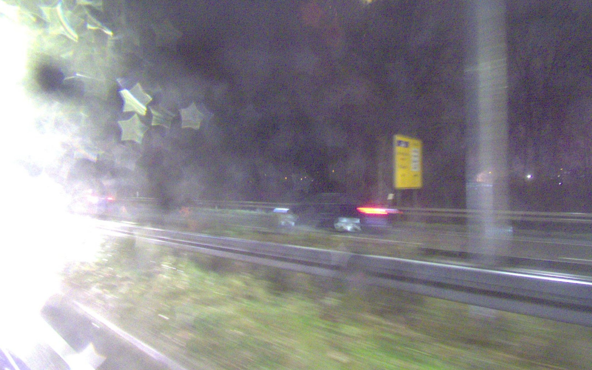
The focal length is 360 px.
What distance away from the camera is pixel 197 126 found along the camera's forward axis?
5908 centimetres

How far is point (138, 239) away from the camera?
6557 millimetres

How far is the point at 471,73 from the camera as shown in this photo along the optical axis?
2.94m

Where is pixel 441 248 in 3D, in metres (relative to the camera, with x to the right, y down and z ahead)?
(3.55, 1.51, 8.65)

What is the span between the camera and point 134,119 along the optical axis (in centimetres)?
7632

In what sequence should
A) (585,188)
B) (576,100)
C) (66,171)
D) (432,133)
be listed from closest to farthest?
(585,188), (432,133), (576,100), (66,171)

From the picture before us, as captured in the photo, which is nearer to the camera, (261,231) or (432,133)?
(261,231)

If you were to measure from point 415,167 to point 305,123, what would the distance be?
2177 cm

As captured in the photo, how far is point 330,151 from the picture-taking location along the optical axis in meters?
30.9

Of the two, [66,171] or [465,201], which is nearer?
[465,201]

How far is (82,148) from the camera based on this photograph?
5889 cm

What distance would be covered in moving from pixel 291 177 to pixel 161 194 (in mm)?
13753

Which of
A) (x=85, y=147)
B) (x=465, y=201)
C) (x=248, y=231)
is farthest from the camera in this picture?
(x=85, y=147)

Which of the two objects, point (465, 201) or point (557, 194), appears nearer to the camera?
point (557, 194)

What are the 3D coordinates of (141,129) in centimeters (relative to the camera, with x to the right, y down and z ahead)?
(-3357, -1164, 7738)

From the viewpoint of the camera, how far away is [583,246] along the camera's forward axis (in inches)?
412

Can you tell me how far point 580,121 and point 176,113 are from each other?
52.7 m

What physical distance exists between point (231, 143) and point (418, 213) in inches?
2001

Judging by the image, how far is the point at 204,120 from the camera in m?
58.3

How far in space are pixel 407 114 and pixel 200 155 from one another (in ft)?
150

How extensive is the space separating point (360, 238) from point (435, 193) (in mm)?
8076

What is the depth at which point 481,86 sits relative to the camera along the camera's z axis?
118 inches

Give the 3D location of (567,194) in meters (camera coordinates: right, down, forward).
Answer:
(10.48, 0.35, 13.71)
